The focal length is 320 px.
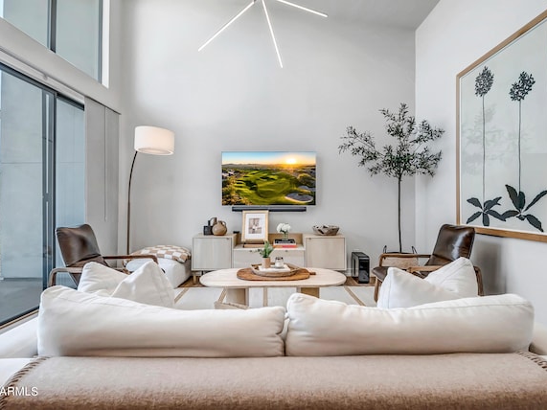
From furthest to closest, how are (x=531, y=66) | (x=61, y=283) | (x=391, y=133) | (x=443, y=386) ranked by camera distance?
(x=391, y=133) > (x=61, y=283) > (x=531, y=66) > (x=443, y=386)

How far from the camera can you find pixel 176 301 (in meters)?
3.52

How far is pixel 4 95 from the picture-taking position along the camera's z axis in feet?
9.34

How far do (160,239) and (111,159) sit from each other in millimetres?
1269

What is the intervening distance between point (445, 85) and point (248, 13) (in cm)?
281

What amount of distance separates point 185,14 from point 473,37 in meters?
3.67

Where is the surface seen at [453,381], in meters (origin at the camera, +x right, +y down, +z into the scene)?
(0.42, 0.41, 0.75)

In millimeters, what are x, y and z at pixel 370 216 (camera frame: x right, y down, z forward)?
(1378, 157, 4619)

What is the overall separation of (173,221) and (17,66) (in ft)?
8.01

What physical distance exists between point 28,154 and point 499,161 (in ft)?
14.3

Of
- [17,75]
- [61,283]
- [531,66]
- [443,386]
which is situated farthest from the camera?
[61,283]

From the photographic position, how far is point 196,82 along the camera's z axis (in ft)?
15.2

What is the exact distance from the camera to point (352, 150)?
15.1 ft

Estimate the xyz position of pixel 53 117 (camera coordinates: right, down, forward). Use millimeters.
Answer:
(-2293, -912, 3389)

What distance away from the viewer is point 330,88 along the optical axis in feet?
15.2

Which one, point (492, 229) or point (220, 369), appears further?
point (492, 229)

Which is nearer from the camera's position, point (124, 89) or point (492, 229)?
point (492, 229)

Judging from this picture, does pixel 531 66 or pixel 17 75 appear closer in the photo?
pixel 531 66

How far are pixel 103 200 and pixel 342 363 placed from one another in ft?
13.3

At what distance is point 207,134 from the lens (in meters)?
4.64

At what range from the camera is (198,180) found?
15.2 feet

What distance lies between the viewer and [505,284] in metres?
2.86

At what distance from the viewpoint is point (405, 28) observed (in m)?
4.61
